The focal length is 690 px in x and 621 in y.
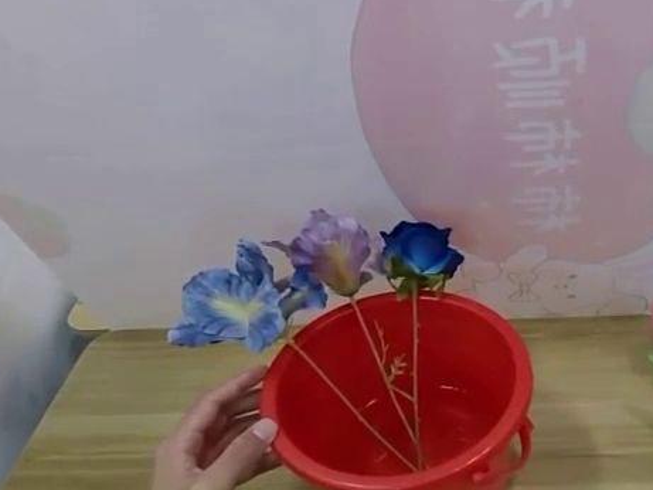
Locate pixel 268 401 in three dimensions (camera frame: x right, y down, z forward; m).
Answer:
(-0.039, 0.123, 0.507)

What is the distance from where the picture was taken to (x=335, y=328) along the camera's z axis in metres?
0.555

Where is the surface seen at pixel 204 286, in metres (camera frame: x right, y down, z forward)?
(-0.085, 0.034, 0.543)

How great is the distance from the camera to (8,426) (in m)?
0.826

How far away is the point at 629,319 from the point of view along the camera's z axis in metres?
0.681

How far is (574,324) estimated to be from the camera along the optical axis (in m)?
0.694

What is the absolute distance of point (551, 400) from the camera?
0.620 metres

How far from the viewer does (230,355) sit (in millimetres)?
763

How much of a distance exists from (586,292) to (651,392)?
128mm

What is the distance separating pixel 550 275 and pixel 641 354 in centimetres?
13.2

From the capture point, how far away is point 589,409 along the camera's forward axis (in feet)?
1.972

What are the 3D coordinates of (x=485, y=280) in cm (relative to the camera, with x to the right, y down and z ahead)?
(15.7, 3.9, 67.9)

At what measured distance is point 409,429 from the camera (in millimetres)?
546

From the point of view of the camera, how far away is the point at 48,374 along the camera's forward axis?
88.7cm

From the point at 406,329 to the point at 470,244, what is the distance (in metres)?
0.134

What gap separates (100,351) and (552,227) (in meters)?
0.504
